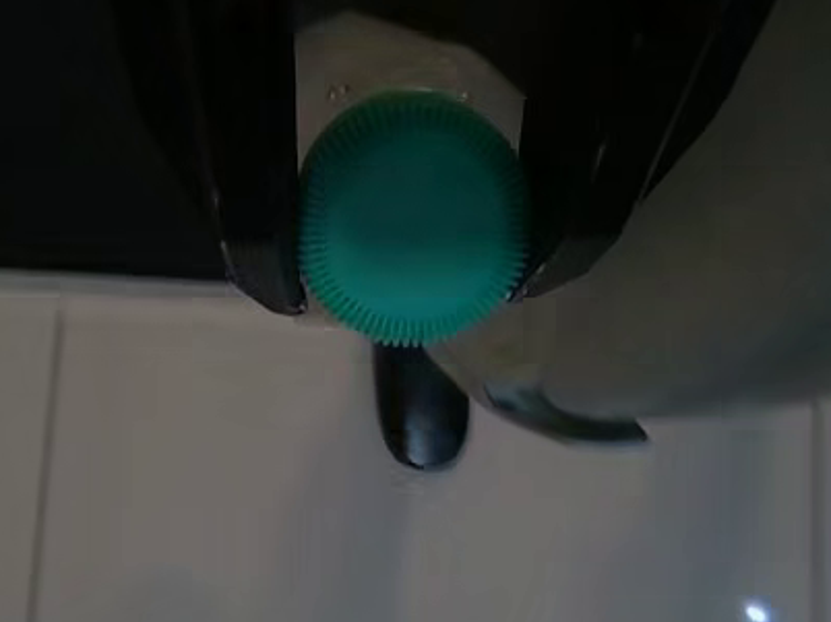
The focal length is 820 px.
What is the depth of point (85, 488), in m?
0.584
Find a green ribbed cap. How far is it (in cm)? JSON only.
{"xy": [414, 195], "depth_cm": 9.0}
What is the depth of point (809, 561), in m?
0.585
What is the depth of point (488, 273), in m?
0.093
